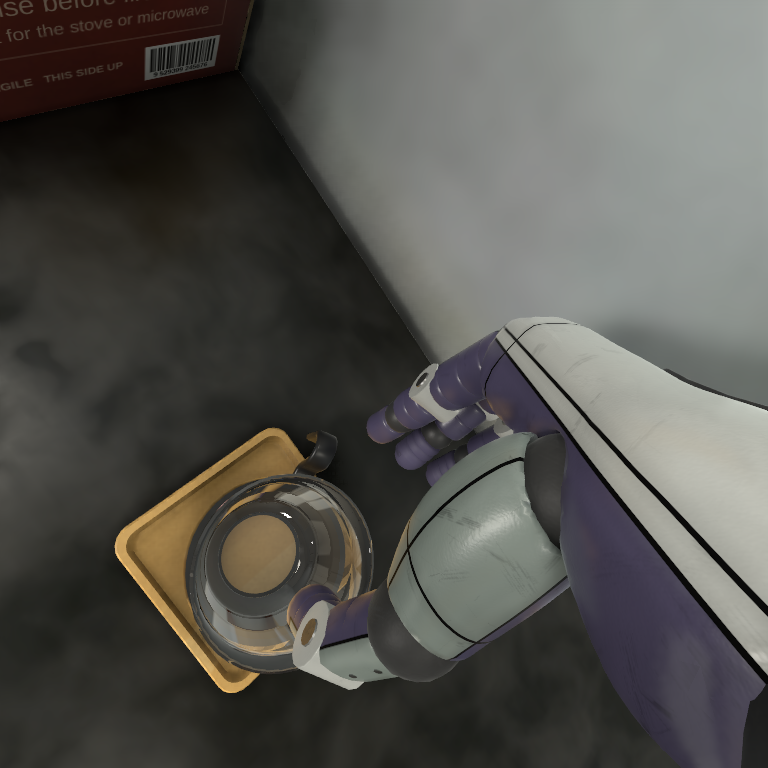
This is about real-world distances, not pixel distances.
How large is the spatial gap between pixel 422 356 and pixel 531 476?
0.21 m

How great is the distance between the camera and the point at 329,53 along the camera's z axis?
230 millimetres

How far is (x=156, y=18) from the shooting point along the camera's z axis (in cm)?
21.0

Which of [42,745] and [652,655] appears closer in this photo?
[652,655]

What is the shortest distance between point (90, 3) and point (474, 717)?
38.8 centimetres

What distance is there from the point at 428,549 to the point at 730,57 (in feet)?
0.53

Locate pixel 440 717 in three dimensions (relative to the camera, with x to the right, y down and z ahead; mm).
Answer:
(31, 181, 249)

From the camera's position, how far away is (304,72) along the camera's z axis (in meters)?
0.25

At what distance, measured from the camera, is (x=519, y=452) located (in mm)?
83

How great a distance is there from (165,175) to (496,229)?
0.565ft

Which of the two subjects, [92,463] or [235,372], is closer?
[92,463]

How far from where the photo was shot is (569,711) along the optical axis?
0.951ft

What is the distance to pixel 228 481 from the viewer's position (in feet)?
0.72

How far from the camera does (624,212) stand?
0.568ft

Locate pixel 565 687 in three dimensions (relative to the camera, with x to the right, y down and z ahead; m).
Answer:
(0.115, 0.193, 0.292)

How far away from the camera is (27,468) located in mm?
189

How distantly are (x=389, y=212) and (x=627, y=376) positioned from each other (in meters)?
0.21

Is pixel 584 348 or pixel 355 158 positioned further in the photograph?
pixel 355 158

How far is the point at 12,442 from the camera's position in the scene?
18.8 cm

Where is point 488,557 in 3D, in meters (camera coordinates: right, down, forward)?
(0.018, 0.030, 0.079)

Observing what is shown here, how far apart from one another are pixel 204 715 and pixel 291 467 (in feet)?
0.37

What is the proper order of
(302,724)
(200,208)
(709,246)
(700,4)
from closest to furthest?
1. (700,4)
2. (709,246)
3. (302,724)
4. (200,208)

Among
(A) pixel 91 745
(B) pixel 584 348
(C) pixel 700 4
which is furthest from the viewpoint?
(A) pixel 91 745
